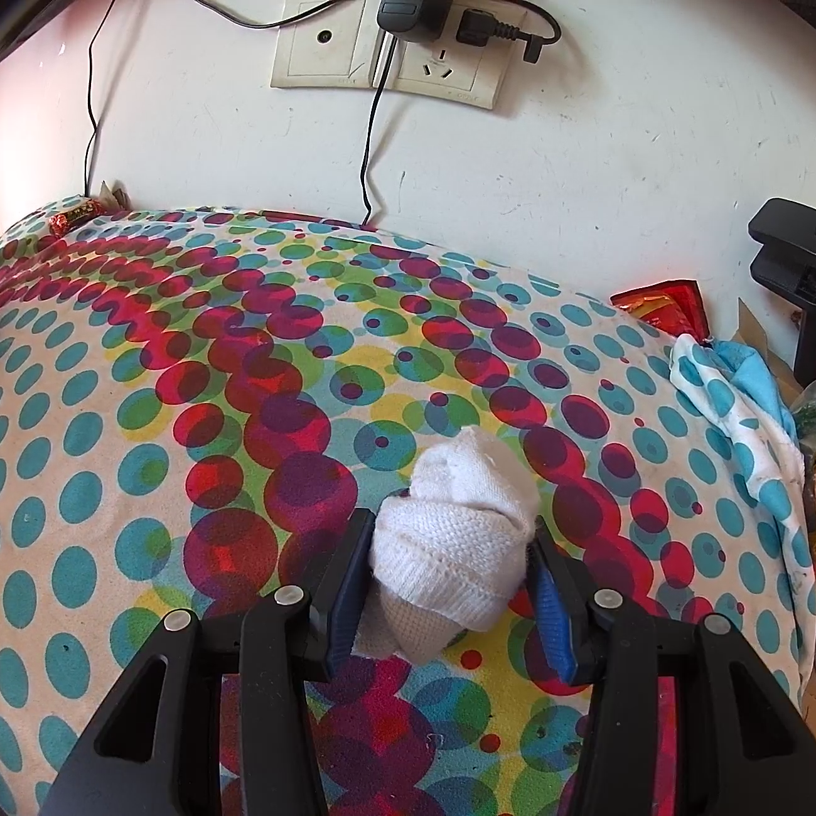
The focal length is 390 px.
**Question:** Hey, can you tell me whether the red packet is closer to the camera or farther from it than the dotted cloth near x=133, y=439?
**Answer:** farther

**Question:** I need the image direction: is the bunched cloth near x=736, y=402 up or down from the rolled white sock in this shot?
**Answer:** up

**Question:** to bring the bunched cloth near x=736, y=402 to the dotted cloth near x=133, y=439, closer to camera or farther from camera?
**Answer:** closer

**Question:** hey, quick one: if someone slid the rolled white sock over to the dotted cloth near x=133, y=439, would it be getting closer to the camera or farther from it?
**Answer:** farther

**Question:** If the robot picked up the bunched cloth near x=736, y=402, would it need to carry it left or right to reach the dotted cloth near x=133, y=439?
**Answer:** left

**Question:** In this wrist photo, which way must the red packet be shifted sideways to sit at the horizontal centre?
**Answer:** left

